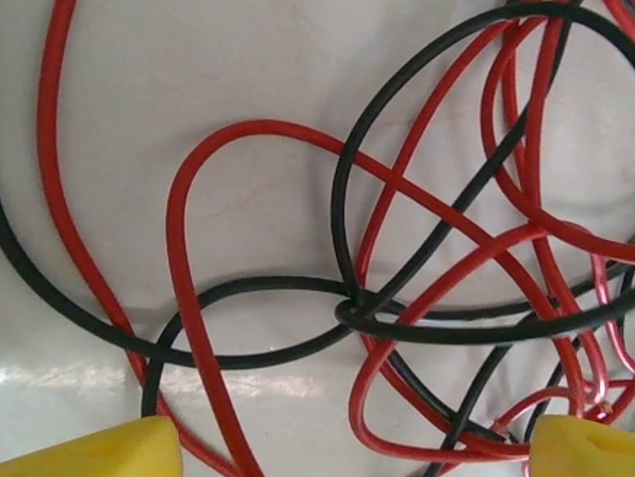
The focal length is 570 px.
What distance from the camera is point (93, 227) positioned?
115 millimetres

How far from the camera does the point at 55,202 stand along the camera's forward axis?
0.357 ft

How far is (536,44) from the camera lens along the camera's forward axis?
0.501ft

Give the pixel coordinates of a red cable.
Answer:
[48,103]

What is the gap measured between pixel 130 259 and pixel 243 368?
37 mm

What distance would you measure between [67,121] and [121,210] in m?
0.02

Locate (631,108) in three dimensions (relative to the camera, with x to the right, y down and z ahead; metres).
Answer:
(0.101, -0.042, 0.178)

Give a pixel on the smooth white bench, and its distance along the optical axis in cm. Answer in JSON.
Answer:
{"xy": [244, 3], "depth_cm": 11.6}

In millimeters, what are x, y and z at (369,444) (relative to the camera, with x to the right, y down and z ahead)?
(13, 51, 141)

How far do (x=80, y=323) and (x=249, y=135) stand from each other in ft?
0.17

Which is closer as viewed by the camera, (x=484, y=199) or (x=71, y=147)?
(x=71, y=147)

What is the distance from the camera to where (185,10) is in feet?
0.37

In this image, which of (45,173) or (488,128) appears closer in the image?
(45,173)

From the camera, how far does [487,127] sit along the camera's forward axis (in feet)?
0.48

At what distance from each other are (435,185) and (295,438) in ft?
0.25

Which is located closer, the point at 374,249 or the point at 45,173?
the point at 45,173

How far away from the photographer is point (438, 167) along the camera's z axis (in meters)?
0.15

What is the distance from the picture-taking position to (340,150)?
0.432 ft

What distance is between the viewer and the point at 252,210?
12.9 centimetres
